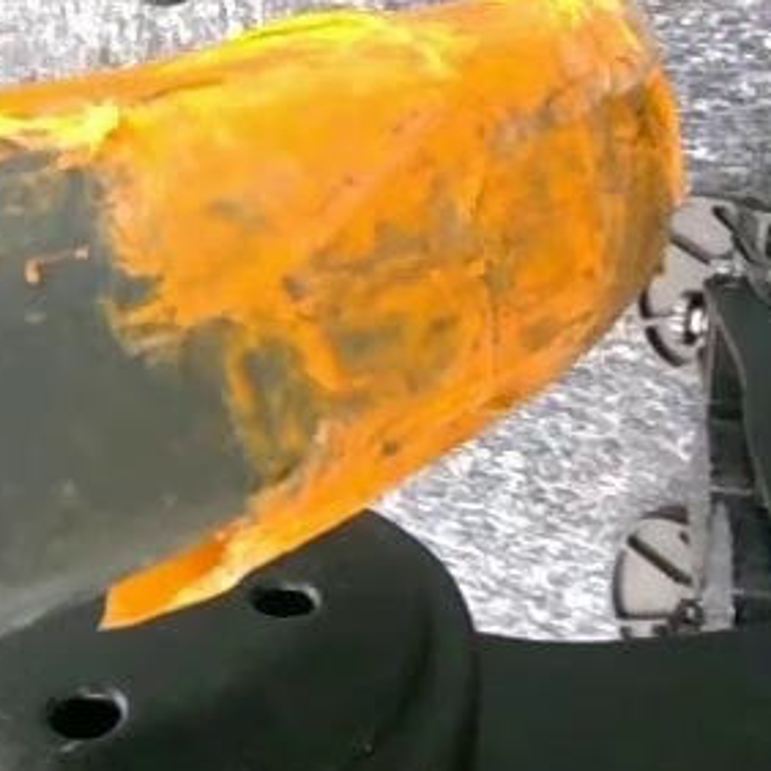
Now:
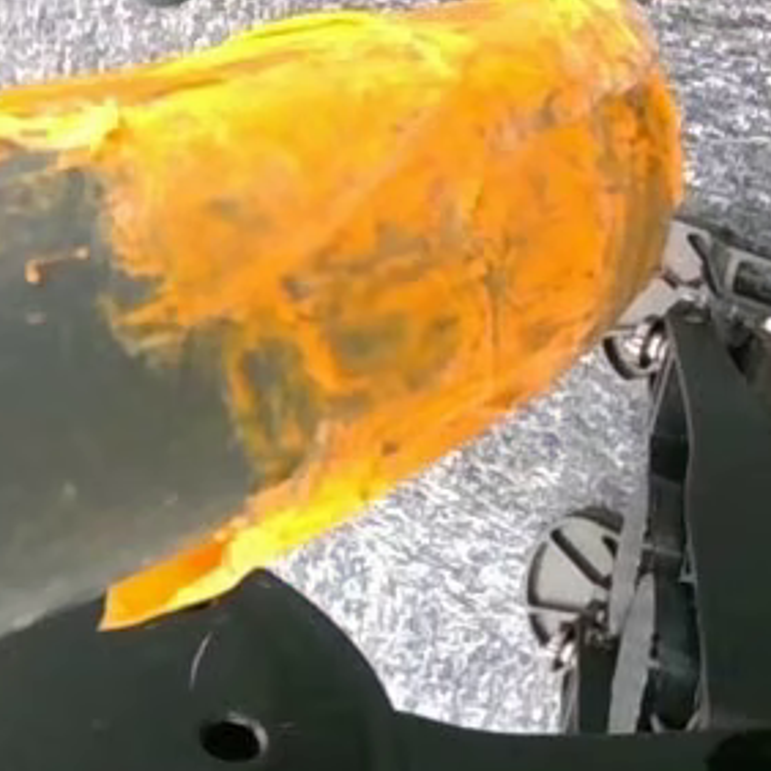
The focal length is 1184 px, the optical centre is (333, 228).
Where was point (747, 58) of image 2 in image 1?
[740, 25]
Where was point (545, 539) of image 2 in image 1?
[622, 548]
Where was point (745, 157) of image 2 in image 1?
[755, 123]
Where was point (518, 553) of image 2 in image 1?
[598, 569]
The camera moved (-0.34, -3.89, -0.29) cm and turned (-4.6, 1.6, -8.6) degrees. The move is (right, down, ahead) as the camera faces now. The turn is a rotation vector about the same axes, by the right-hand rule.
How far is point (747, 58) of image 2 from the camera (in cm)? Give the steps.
Same point in image 1: (740, 25)
Lens distortion: small
Without the rotation = (740, 25) rotated by (4.6, -1.6, 8.6) degrees = (742, -10)
Parallax in y = -10 - 58 = -68 px
Pixels from centre = -10 - 228 = -238 px
Depth = (focal length × move down - pixels from centre × move ahead) / parallax = (1184 × (-3.89) - (-238) × (-0.29)) / (-68) = (-4605.76 - 69.02) / (-68) = -4674.78 / (-68) = 68.7 cm
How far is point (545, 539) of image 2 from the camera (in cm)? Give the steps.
Same point in image 1: (622, 548)
Lens distortion: small
Without the rotation = (622, 548) rotated by (4.6, -1.6, 8.6) degrees = (539, 483)
Parallax in y = 483 - 539 = -56 px
Pixels from centre = 483 - 228 = 255 px
Depth = (focal length × move down - pixels from centre × move ahead) / parallax = (1184 × (-3.89) - 255 × (-0.29)) / (-56) = (-4605.76 - (-73.95)) / (-56) = -4531.81 / (-56) = 80.9 cm
